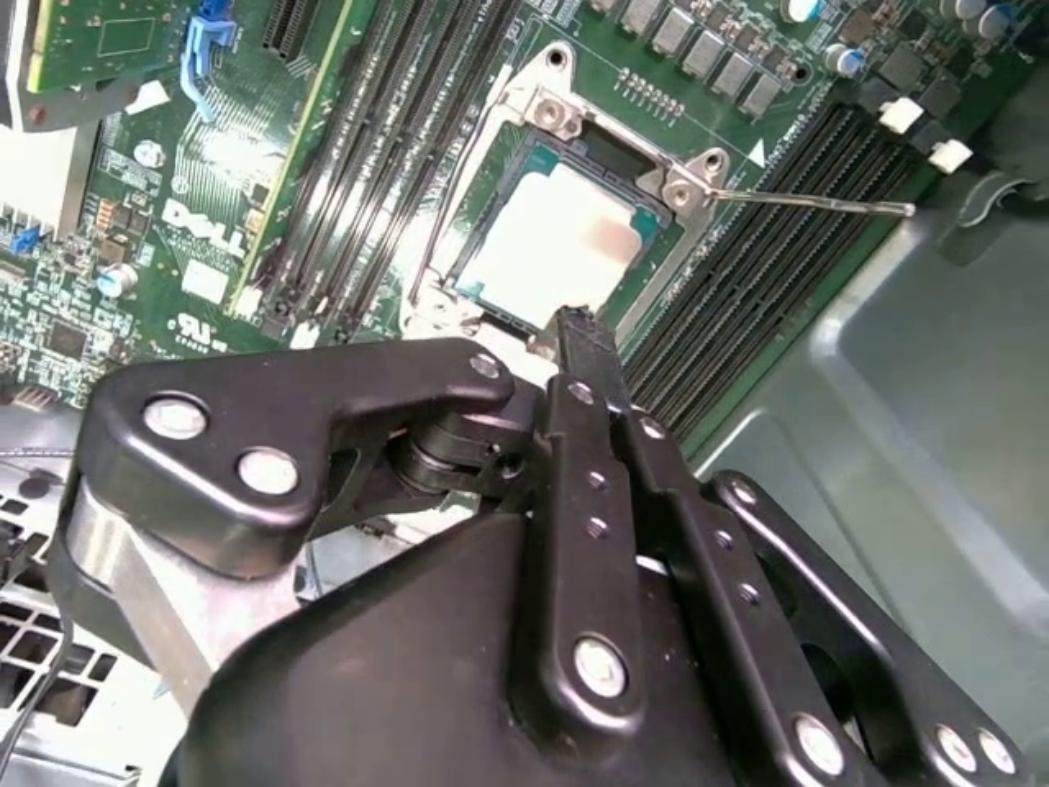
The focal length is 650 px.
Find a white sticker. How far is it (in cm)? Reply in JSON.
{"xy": [205, 282], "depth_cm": 21.4}
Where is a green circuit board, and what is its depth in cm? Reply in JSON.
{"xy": [194, 200], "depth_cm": 20.0}
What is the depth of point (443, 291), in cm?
21.1
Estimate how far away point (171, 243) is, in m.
0.207
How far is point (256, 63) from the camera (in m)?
0.180
